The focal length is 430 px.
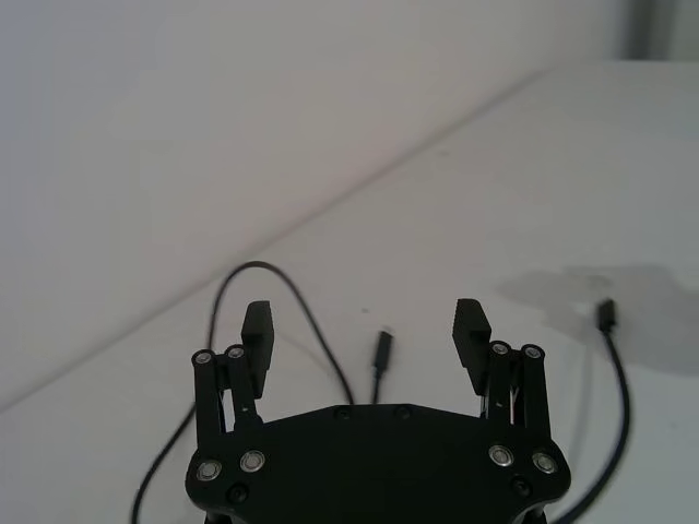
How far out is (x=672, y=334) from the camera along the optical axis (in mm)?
331

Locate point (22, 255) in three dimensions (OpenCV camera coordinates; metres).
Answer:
(-0.269, 0.000, 0.349)

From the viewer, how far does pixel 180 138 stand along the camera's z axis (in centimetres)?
40.7

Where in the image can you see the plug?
(381, 349)

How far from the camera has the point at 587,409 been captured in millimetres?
290

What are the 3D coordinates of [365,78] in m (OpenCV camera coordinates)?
(0.018, -0.223, 0.540)

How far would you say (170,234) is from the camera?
1.409 ft

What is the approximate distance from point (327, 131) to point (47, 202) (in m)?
0.297

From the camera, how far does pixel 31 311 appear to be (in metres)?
0.367

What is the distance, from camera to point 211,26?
15.87 inches

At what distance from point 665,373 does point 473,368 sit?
241 mm

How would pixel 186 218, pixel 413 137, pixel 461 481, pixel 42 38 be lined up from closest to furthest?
1. pixel 461 481
2. pixel 42 38
3. pixel 186 218
4. pixel 413 137

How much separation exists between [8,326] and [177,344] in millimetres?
140

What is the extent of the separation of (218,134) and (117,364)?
24.8 centimetres

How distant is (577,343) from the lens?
339mm

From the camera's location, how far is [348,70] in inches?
20.51

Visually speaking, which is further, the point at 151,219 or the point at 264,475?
the point at 151,219

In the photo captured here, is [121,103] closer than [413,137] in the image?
Yes
